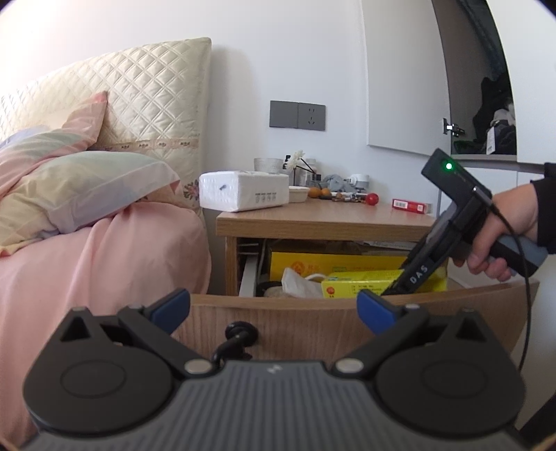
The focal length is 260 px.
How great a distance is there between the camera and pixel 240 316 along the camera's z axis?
16.9cm

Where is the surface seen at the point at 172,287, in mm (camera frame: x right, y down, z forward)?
(-148, 81, 339)

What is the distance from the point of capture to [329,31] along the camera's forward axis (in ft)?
2.174

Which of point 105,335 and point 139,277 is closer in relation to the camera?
point 105,335

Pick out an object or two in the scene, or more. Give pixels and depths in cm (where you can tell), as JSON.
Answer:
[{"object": "red ball", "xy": [372, 199], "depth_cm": 57.2}, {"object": "yellow box", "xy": [361, 282]}, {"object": "red box", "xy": [410, 206], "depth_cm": 50.1}, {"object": "white tissue pack", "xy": [243, 190], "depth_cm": 36.6}, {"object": "pink bed", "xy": [87, 260], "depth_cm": 20.2}]

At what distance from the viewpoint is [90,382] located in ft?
0.139

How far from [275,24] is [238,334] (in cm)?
89.7

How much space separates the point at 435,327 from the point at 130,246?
32.2 centimetres

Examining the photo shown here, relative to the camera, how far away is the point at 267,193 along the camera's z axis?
413 mm

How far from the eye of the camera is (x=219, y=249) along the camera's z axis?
76.3 cm

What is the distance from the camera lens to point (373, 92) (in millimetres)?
706

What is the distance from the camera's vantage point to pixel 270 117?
725 millimetres

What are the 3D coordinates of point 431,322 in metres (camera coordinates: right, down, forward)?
(0.059, 0.035, 0.081)

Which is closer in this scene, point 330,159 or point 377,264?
point 377,264

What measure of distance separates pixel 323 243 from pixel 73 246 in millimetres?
367

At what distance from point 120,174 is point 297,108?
0.566 m

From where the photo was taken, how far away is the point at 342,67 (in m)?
0.699

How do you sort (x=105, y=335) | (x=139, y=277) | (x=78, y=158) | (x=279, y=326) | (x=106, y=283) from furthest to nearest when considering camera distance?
(x=78, y=158) > (x=139, y=277) > (x=106, y=283) > (x=279, y=326) > (x=105, y=335)
